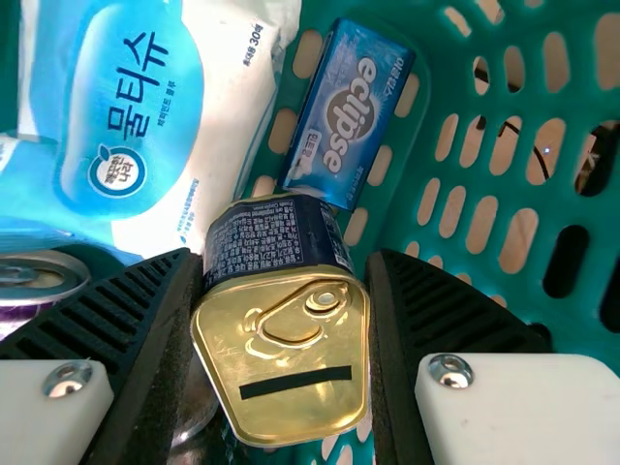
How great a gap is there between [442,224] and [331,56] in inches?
3.42

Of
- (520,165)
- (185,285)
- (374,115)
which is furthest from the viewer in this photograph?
(374,115)

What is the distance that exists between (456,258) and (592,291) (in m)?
0.053

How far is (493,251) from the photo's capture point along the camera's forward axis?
0.134m

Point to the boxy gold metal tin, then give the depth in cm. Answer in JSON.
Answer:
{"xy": [301, 387], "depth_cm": 13.8}

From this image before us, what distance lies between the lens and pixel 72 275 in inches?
5.96

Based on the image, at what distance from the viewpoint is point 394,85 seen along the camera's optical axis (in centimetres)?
17.0

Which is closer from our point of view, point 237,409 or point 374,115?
point 237,409

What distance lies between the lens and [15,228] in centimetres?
13.7

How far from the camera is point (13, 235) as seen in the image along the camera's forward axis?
0.453ft

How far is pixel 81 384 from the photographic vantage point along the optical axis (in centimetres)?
6.5

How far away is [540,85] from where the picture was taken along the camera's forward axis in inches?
5.15

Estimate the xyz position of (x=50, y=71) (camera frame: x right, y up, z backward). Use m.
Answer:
(-0.085, 0.051, -0.122)

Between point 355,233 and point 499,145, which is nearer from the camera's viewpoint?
point 499,145

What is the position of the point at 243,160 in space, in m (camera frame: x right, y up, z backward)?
(-0.027, 0.027, -0.153)

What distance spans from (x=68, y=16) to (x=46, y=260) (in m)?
0.090

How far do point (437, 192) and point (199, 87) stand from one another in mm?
110

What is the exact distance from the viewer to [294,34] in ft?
0.474
